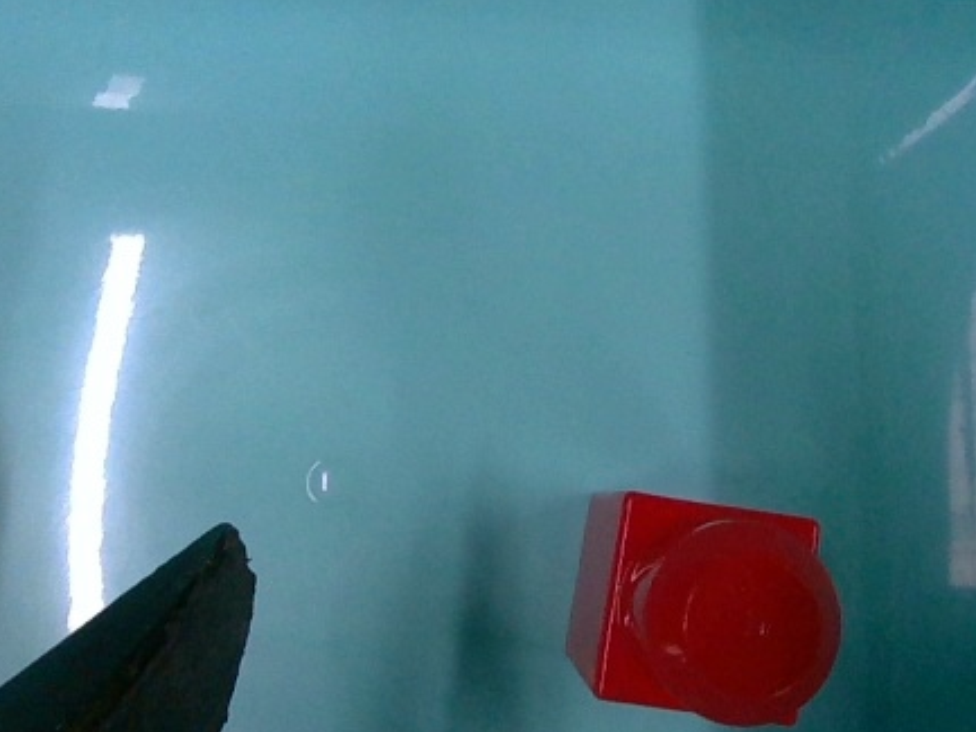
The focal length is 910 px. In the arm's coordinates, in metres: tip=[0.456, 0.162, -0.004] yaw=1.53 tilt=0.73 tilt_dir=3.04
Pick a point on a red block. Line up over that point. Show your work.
Red block: pixel (706, 606)
Where the gripper would land: (580, 571)
Error right in the picture ≈ 0.014 m
Error up in the picture ≈ -0.003 m
Picture right, in the arm's axes = (cos(yaw), sin(yaw)) = (cos(1.53), sin(1.53)) = (0.041, 0.999)
Picture up, in the arm's axes = (-sin(yaw), cos(yaw)) = (-0.999, 0.041)
Move = error right * picture right + error up * picture up = 0.014 * (0.041, 0.999) + (-0.003) * (-0.999, 0.041) = (0.004, 0.014) m
Goal = tip + move = (0.456, 0.162) + (0.004, 0.014) = (0.460, 0.176) m
Length of the move = sqrt(0.004^2 + 0.014^2) = 0.015 m
Lined up to begin with (within 0.02 m)? 0.015 < 0.02, so yes
